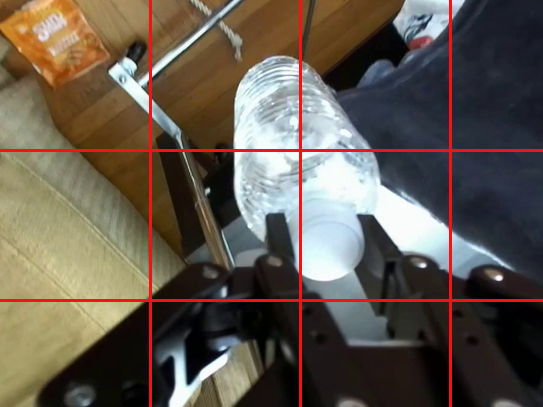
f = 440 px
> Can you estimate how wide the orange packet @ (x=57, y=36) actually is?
~13.6cm
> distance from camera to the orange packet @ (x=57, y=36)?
~82.9cm
